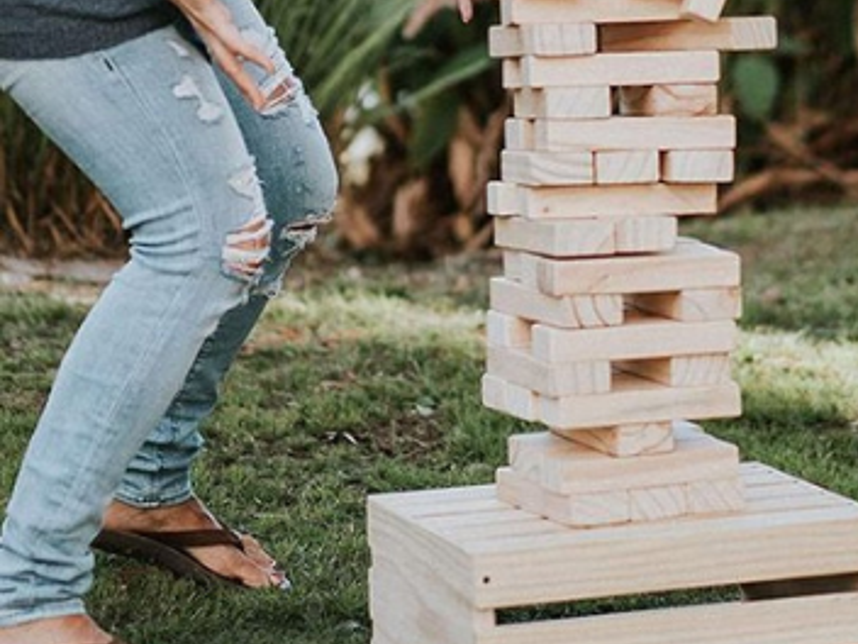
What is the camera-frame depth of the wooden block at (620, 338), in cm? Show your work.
Opposite edges: (529, 344), (737, 336)
Actual size parallel to the image plane ~ 28.0 cm
Apparent size = sqrt((737 - 529)**2 + (344 - 336)**2) = 208 px
Focal length ~ 2300 px
Distance = focal length * actual size / apparent size = 2300 * 28.0 / 208 = 309.6 cm
